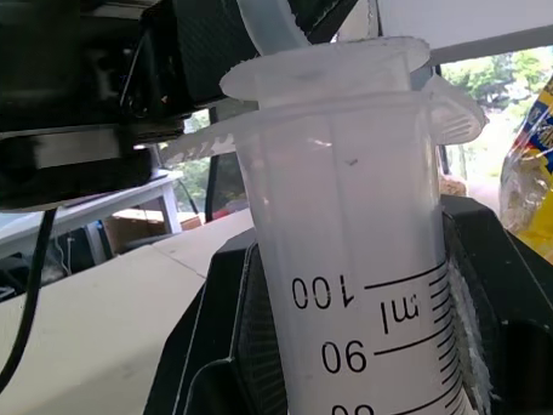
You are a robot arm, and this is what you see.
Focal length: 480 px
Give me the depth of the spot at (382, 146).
From the viewpoint of this photo, the spot at (382, 146) is 2.9 inches away.
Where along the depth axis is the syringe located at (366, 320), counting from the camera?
The syringe located at (366, 320) sits 3.0 inches from the camera.
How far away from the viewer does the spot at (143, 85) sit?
The camera's distance to the spot at (143, 85) comes out to 4.5 inches.
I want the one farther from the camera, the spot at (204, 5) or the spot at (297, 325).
Measured from the camera, the farther of the spot at (204, 5) and the spot at (297, 325) is the spot at (204, 5).
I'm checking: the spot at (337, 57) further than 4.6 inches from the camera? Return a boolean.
False
